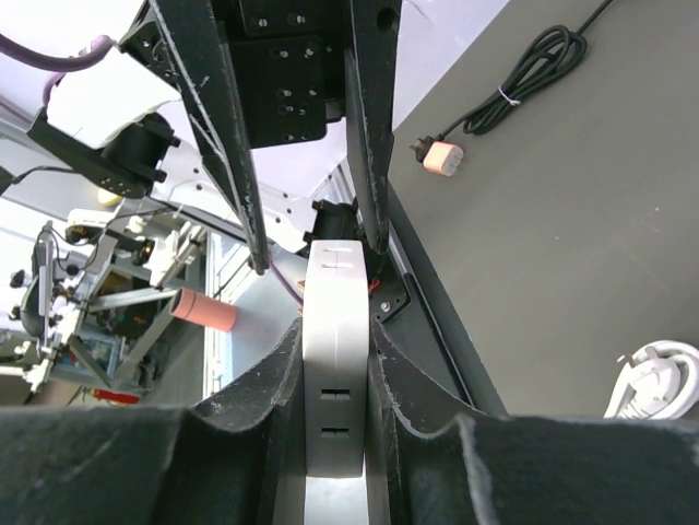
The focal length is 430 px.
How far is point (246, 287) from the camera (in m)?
1.00
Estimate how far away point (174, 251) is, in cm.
144.4
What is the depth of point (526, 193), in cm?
51.0
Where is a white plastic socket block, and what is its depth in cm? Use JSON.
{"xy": [335, 294], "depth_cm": 10.8}
